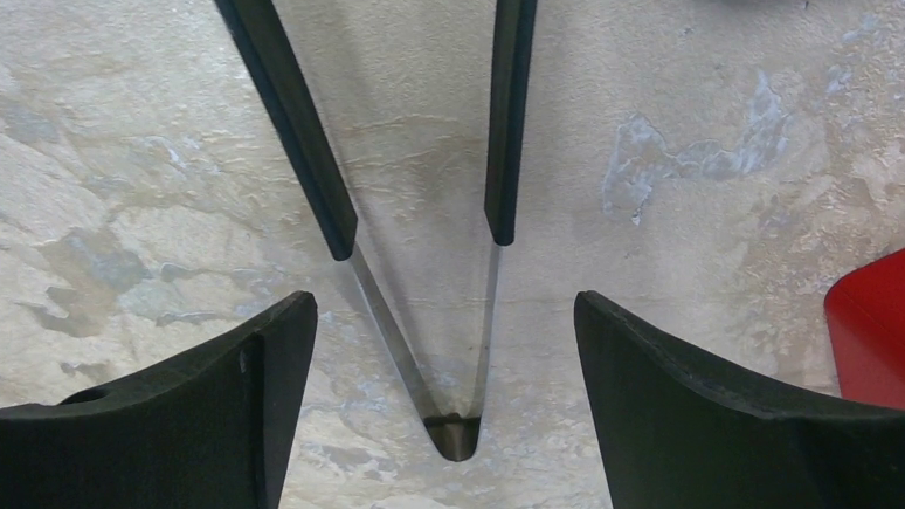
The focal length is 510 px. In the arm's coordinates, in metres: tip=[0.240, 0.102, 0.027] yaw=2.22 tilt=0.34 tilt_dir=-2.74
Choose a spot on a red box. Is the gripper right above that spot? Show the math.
Red box: pixel (879, 304)
Where the gripper would land: (439, 261)
Offset right in the picture: about 0.153 m
Offset up in the picture: about -0.018 m
Picture right, in the arm's axes = (cos(yaw), sin(yaw)) = (cos(2.22), sin(2.22)) = (-0.605, 0.797)
Picture up, in the arm's axes = (-sin(yaw), cos(yaw)) = (-0.797, -0.605)
Move = offset right * picture right + offset up * picture up = 0.153 * (-0.605, 0.797) + (-0.018) * (-0.797, -0.605) = (-0.078, 0.133) m
Goal = tip + move = (0.240, 0.102) + (-0.078, 0.133) = (0.162, 0.235) m
Length of the move = sqrt((-0.078)^2 + 0.133^2) = 0.154 m
Lined up (within 0.02 m)? 0.154 >= 0.02, so no
